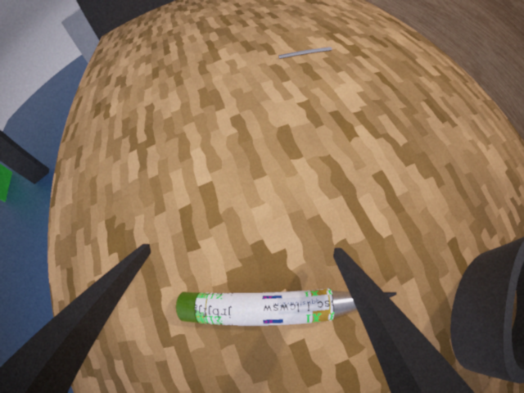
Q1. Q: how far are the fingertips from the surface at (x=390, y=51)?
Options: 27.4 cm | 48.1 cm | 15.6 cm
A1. 27.4 cm

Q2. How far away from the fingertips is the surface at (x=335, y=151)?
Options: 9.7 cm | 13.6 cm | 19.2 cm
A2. 9.7 cm

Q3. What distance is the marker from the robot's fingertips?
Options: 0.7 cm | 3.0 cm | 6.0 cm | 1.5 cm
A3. 3.0 cm

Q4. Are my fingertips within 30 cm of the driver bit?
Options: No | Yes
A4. Yes

